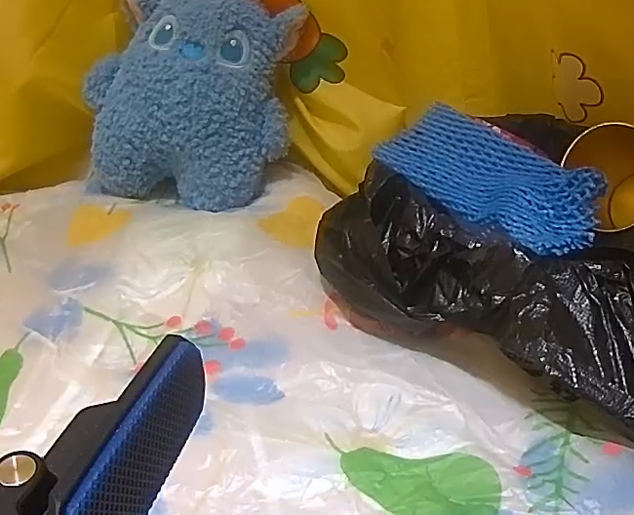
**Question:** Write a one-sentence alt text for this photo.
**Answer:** A fuzzy blue stuffed creature sits against yellow fabric on a floral-patterned surface, near a black plastic bag with blue netting on top, with part of a gripper in the foreground.

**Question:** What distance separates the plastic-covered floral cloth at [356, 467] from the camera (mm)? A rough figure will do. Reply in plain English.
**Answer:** Seen from the camera, the plastic-covered floral cloth at [356, 467] lies at a depth of 302 mm.

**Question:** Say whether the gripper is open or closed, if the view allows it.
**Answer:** Only one gripper finger is plainly visible, so I can't tell for certain whether the gripper is open or closed.

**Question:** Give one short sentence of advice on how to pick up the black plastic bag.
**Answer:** Grip a gathered fold of the thin plastic and lift slowly, since it could tear and the blue netting resting on it could slide off.

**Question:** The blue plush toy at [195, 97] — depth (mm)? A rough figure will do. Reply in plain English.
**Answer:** The depth at the blue plush toy at [195, 97] is 502 mm.

